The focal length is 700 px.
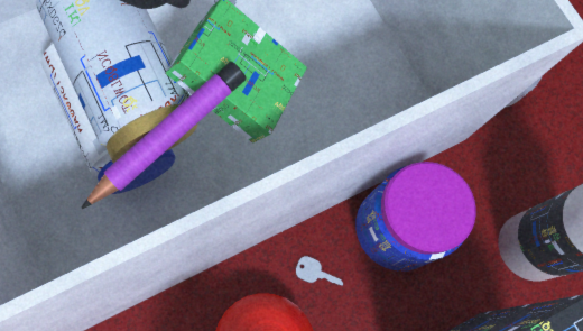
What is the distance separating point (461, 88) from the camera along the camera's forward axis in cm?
43.4

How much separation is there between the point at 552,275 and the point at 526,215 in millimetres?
52

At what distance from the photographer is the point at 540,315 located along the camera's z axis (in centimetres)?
46.4

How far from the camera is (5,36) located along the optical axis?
0.633 metres

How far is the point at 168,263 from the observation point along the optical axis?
0.466 metres

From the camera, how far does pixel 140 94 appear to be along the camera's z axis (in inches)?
18.98

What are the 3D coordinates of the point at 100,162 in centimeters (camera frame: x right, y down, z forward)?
(-15.3, -0.3, 55.3)

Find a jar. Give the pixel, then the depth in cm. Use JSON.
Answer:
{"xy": [416, 217], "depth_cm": 53.9}

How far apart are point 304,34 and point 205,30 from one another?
195mm

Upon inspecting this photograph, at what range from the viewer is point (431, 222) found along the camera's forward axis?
1.770 feet

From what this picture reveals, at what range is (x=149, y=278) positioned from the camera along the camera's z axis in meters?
0.489

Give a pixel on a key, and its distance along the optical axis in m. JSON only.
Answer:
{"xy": [313, 272], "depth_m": 0.612}

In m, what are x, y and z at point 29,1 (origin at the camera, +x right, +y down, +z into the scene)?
(-0.243, -0.152, 0.629)

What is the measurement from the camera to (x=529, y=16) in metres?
0.488
